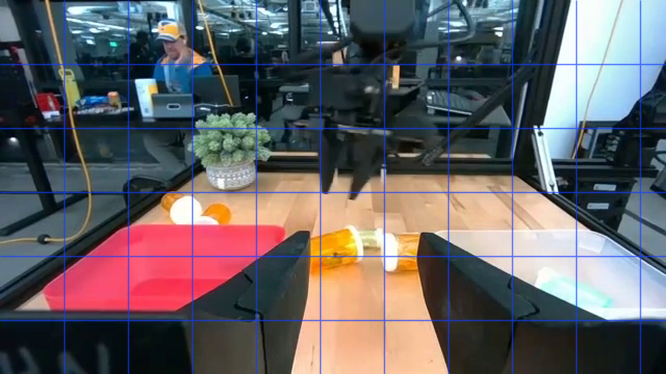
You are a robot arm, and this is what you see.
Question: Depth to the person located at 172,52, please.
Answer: It's about 213.3 cm away.

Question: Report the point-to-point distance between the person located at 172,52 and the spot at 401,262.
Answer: I'd say 228.4 cm.

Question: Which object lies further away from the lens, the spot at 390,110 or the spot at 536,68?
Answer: I think the spot at 536,68.

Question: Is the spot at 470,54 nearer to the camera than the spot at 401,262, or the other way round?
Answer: The spot at 401,262 is nearer the lens.

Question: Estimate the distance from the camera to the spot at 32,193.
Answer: The camera is 283.9 cm from the spot at 32,193.

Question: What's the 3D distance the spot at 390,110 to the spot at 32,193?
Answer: Somewhere around 361.9 cm.

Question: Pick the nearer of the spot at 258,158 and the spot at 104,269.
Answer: The spot at 104,269 sits closer.

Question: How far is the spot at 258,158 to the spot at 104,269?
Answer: ~36.0 cm

